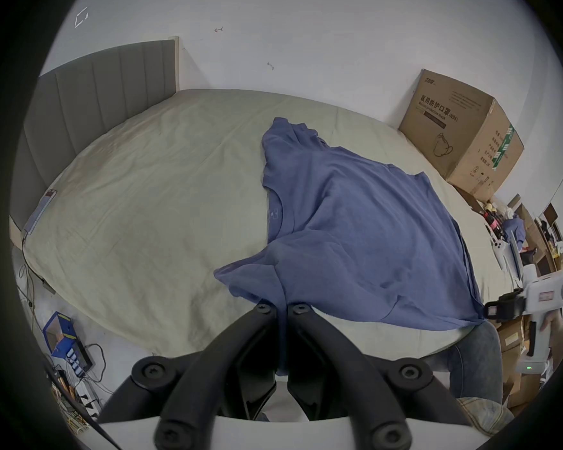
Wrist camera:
How far from the spot at 216,82 is the spot at 370,254?
1. 120.2 cm
2. 253.1 cm
Answer:
1
I need the actual distance from the spot at 351,65 to the spot at 191,246, not the on-screen one.
1. 70.9 cm
2. 118.6 cm
3. 198.5 cm
4. 332.2 cm
Answer:
2
So which is further, the spot at 216,82 or the spot at 401,264?
1. the spot at 216,82
2. the spot at 401,264
Answer:
1
How far back from the lens is the spot at 370,254?
1. 27.3 cm
2. 53.9 cm
Answer:
1
What is the Euclidean distance between the spot at 355,83 and the spot at 411,278?
1. 1020.1 cm
2. 111.1 cm
3. 487.1 cm
4. 232.6 cm
Answer:
2
Depth estimate for the spot at 351,65, please.
1. 122.1 cm
2. 347.3 cm
3. 205.9 cm
4. 72.4 cm
Answer:
4
